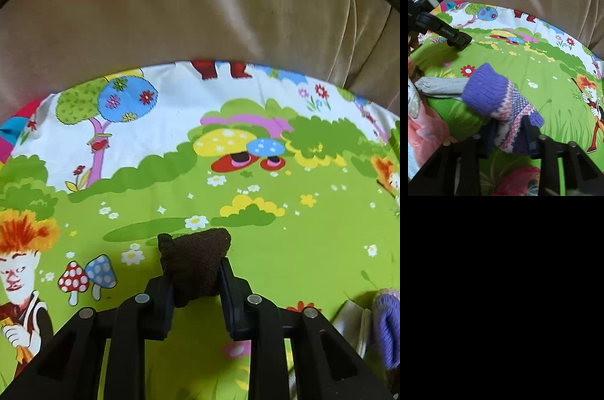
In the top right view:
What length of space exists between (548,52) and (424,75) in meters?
0.355

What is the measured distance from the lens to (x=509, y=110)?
0.103 metres

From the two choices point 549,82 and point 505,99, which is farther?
point 549,82

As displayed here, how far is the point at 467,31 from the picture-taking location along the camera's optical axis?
0.904ft

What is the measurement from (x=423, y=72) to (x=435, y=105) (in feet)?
0.299

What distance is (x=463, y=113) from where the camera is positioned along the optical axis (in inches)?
5.51

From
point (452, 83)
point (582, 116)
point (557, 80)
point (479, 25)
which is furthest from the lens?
point (479, 25)

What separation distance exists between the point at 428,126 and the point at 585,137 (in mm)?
255

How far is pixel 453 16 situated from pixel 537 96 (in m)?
0.495

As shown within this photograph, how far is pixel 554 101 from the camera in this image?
0.604 ft

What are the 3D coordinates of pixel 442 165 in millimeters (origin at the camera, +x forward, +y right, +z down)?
(48, -44, 47)

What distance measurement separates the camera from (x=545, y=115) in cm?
16.5

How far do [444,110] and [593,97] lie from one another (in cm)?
37.1

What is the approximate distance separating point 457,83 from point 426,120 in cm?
6.6

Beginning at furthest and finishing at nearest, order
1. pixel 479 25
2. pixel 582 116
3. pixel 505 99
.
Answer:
pixel 479 25, pixel 582 116, pixel 505 99

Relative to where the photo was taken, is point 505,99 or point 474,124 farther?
point 474,124

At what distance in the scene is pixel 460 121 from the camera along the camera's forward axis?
13.3 centimetres

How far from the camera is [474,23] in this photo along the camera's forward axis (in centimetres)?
32.1

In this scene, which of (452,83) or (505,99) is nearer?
(505,99)

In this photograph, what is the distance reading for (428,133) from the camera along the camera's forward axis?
73 mm

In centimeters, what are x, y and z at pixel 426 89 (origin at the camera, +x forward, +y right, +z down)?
(10.9, -11.1, -0.9)

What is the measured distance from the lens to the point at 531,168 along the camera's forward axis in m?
0.100

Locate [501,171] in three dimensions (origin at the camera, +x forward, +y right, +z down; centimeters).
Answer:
(10.9, -0.8, 9.7)
